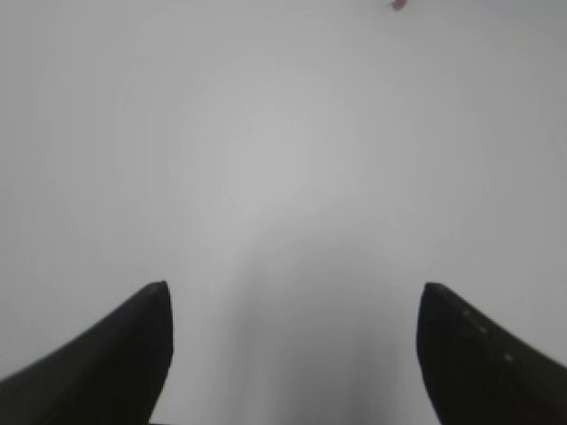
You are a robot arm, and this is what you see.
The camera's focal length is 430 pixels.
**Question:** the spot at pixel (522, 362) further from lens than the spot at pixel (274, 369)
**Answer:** No

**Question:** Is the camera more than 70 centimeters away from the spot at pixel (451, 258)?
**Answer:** No

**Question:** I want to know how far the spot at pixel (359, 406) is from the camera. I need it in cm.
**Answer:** 27.1 centimeters

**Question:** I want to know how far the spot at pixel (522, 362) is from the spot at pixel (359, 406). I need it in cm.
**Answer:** 21.6 centimeters

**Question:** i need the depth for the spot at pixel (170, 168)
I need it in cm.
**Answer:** 30.4 centimeters

